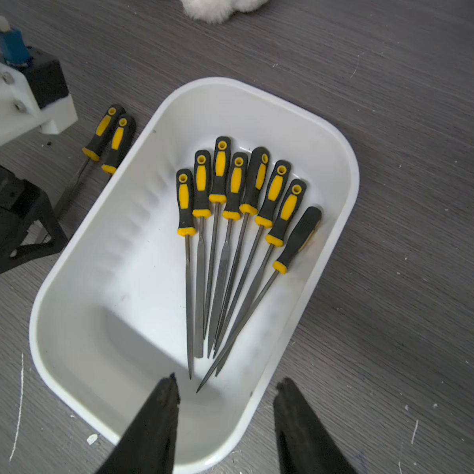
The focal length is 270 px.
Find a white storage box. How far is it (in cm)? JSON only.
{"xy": [108, 315], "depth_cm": 23.8}
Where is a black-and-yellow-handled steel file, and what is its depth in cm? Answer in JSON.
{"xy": [185, 191], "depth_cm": 23.9}
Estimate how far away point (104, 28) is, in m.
0.326
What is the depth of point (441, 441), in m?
0.201
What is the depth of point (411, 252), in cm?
23.3
